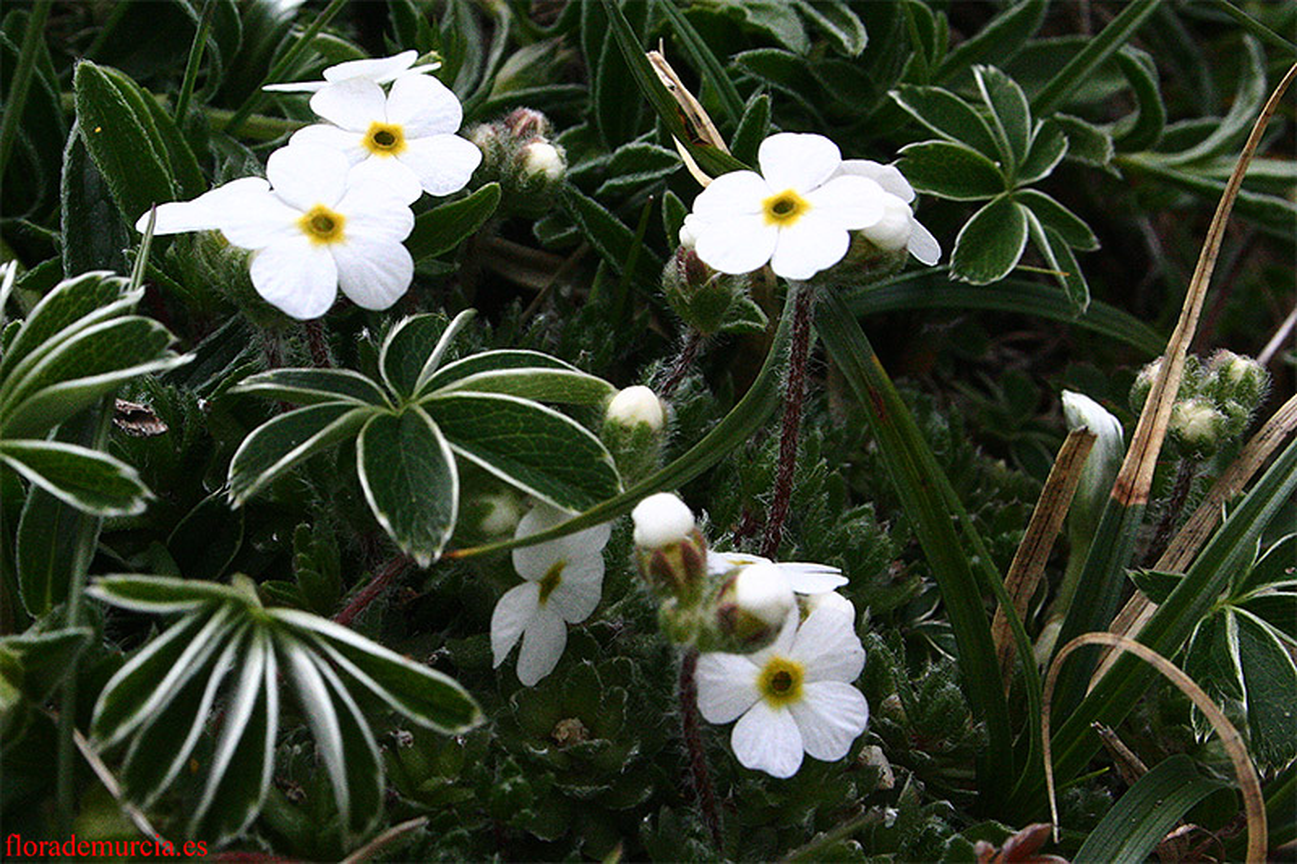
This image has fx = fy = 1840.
Is the distance from the camera to the dry grass blade @ (1040, 540) smaller than the distance from the camera to the rosette of leaves @ (250, 699)? (Y/N)
=> N
Is the distance from the camera to pixel (161, 17) smaller than the distance from the camera to the hairy stem @ (790, 415)? (Y/N)
=> N
How far away does the flower cluster @ (341, 190) sit from the point where this was shot in inches? Number only.
=> 4.1
What is the direct line distance between the rosette of leaves @ (250, 699) and the hairy stem @ (790, 415) in inches? Number only.
=> 1.5
Checking: how far is the plant stem @ (75, 620) from my camera right now in inches? Number only.
=> 3.7
how far apart the plant stem @ (75, 620) and the flower with yellow center @ (308, 232)
(Unit: inches) Number only.
=> 1.0
